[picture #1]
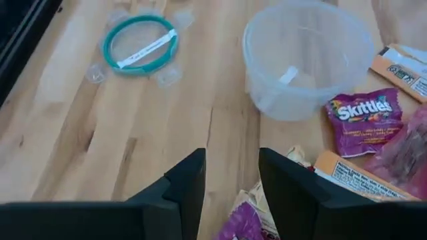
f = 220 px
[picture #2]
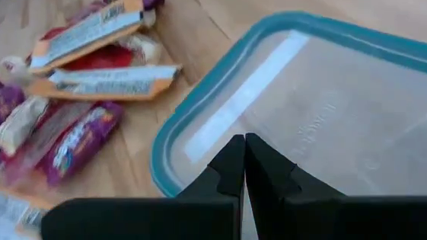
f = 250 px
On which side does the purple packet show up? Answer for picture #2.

left

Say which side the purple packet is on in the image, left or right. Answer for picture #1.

right

